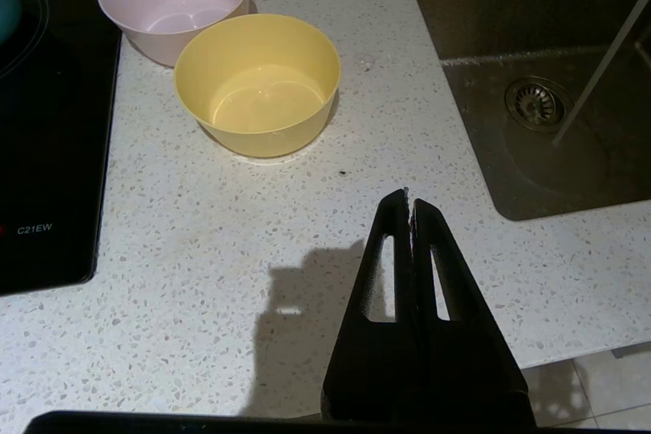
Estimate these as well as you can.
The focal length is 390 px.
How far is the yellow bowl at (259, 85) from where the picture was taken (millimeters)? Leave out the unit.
338
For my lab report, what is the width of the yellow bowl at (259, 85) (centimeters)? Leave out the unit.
12
